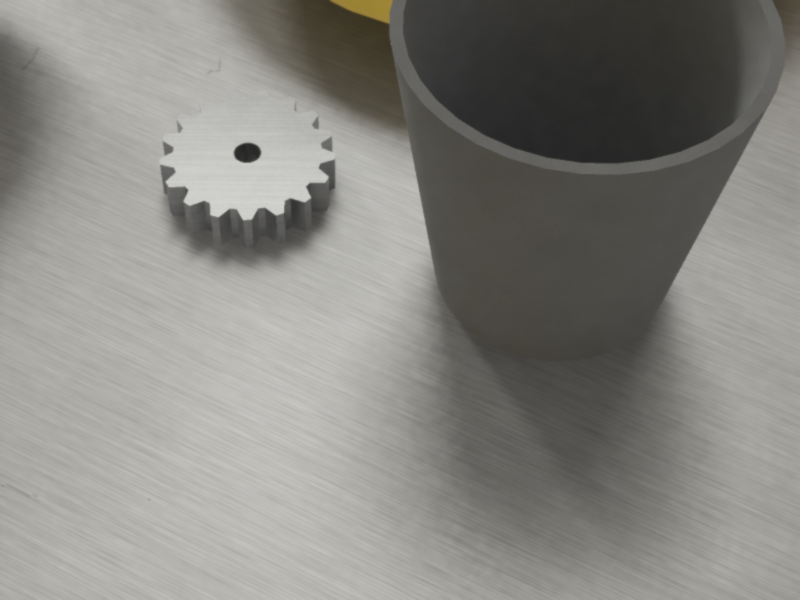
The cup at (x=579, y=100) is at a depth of 0.406 m.
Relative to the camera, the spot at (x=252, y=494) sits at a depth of 0.369 m.
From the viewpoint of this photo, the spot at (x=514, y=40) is 0.392 m away.
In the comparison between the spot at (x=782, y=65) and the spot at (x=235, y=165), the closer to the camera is the spot at (x=782, y=65).
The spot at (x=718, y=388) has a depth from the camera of 0.389 m.
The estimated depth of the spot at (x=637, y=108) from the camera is 0.400 m.
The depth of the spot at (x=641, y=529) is 0.365 m.
